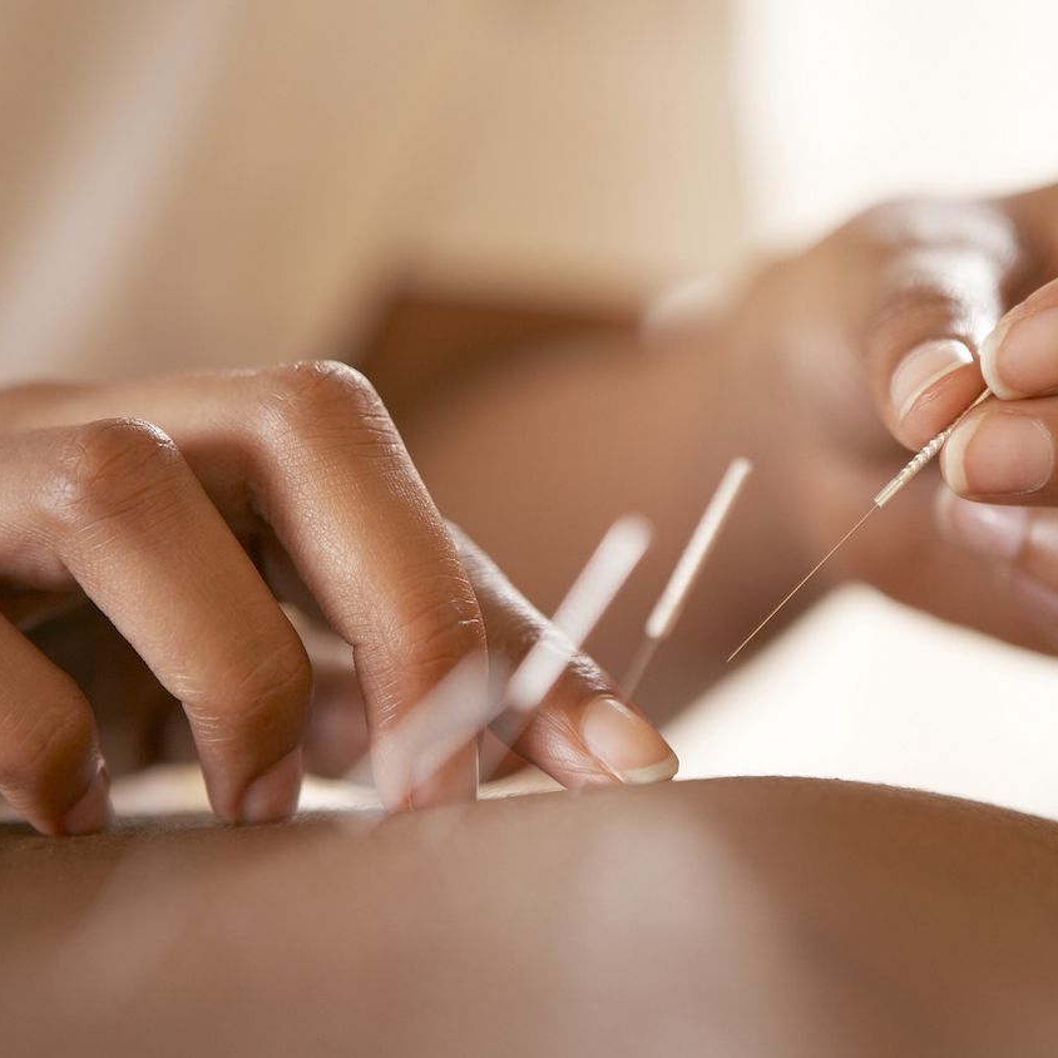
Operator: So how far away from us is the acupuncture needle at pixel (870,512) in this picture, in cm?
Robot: I'd say 21.0 cm.
